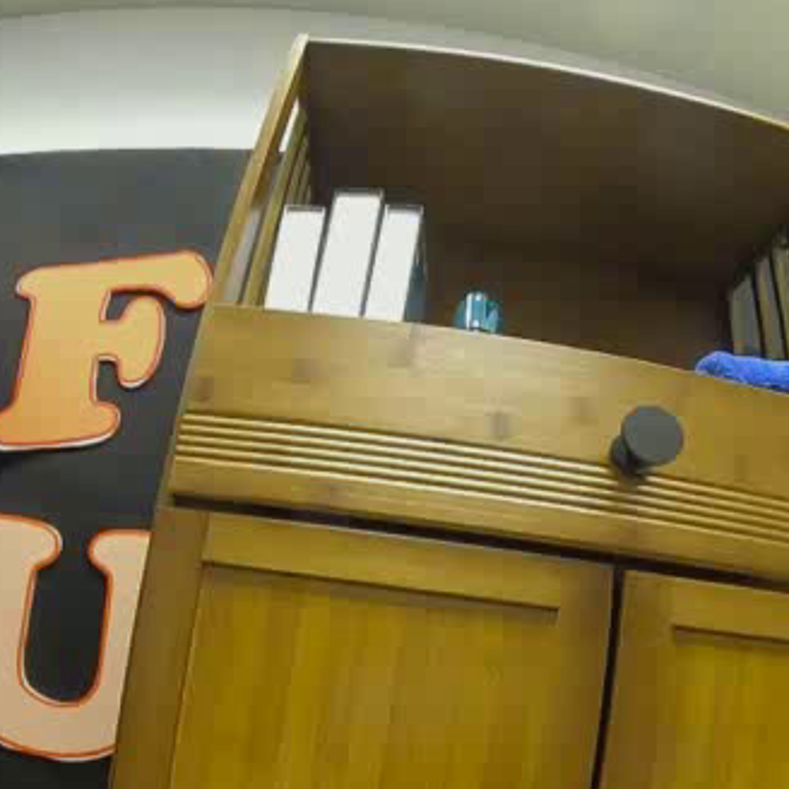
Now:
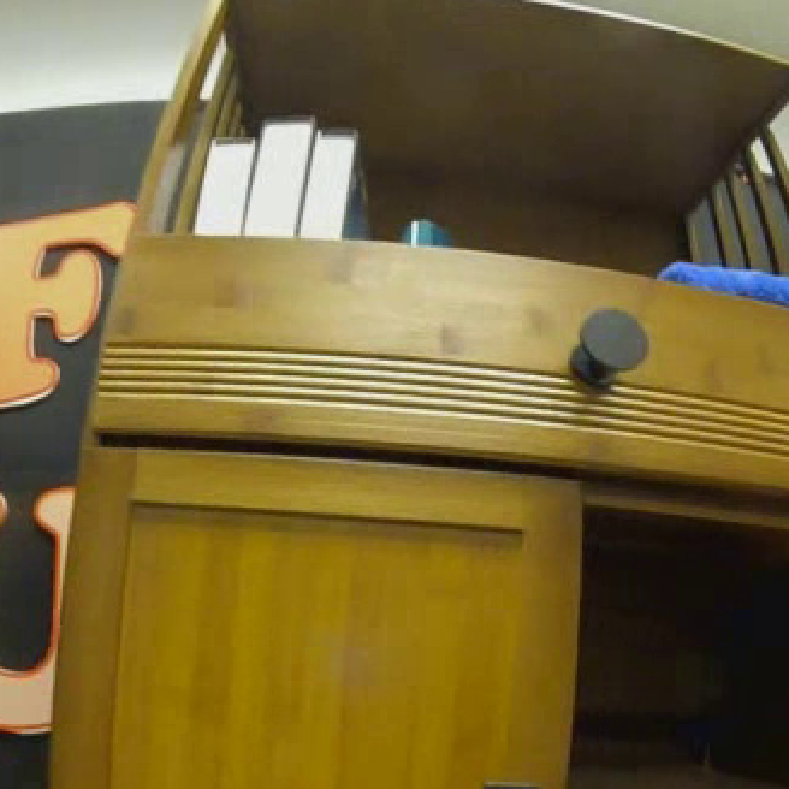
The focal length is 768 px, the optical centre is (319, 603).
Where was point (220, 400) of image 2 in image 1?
[287, 472]
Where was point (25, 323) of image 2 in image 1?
[89, 365]
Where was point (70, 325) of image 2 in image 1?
[133, 371]
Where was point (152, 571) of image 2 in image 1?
[217, 627]
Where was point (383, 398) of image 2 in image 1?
[437, 479]
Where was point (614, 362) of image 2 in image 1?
[650, 455]
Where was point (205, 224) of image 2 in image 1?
[276, 293]
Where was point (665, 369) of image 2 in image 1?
[697, 461]
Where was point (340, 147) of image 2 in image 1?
[406, 223]
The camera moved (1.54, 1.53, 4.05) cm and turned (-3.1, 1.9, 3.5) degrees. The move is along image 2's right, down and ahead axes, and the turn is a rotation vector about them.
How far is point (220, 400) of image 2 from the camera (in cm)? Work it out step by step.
Same point in image 1: (287, 472)
Lens distortion: too large to triangulate
Estimated depth ~ 41.0 cm
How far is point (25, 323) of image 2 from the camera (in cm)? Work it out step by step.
Same point in image 1: (89, 365)
Lens distortion: too large to triangulate
Estimated depth ~ 85.5 cm
